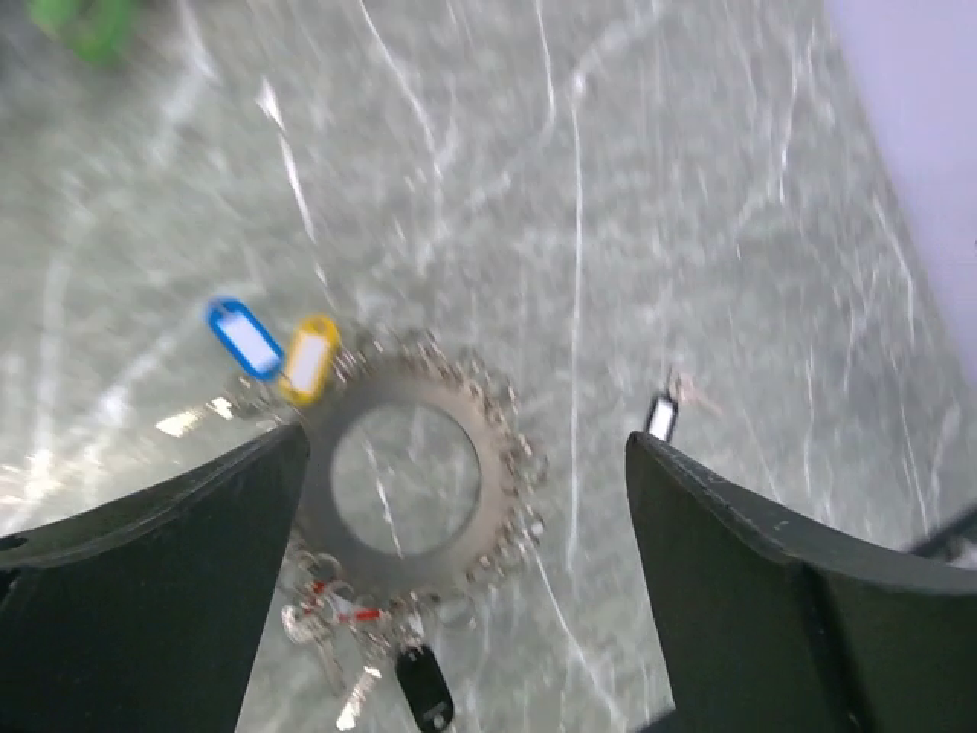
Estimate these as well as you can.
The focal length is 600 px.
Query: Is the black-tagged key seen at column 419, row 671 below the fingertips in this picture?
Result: Yes.
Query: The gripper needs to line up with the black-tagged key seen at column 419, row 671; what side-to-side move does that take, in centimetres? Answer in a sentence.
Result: The sideways correction needed to align the end effector with the black-tagged key seen at column 419, row 671 is 2.9 cm left.
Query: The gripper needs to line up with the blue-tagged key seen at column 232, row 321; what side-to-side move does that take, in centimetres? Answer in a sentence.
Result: The sideways correction needed to align the end effector with the blue-tagged key seen at column 232, row 321 is 12.7 cm left.
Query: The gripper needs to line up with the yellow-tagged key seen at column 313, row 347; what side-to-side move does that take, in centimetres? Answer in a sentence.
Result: The sideways correction needed to align the end effector with the yellow-tagged key seen at column 313, row 347 is 8.8 cm left.
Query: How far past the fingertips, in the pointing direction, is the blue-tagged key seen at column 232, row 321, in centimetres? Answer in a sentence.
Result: Along the tool axis, the blue-tagged key seen at column 232, row 321 sits beyond the tool tip by 13.3 cm.
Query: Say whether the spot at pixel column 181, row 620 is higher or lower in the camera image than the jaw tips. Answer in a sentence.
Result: In the camera image, the spot at pixel column 181, row 620 appears lower than the jaw tips.
